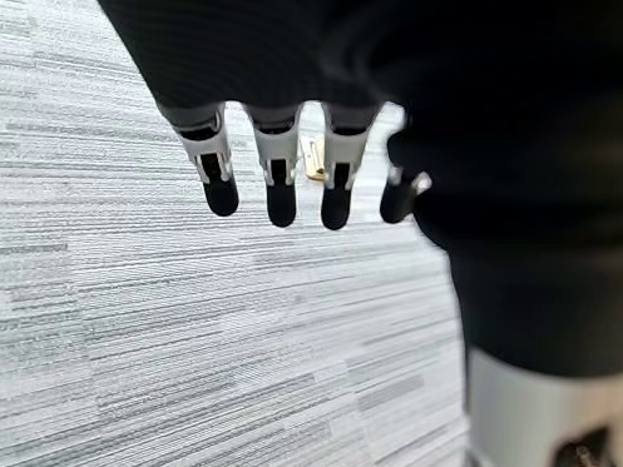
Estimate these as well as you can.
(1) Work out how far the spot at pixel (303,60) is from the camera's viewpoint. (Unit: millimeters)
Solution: 83mm
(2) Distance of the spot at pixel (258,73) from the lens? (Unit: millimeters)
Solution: 87mm
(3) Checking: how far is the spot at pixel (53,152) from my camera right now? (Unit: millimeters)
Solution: 637mm
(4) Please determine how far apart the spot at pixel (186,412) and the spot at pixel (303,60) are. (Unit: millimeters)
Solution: 636mm
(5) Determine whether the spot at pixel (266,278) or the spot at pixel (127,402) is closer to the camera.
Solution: the spot at pixel (127,402)
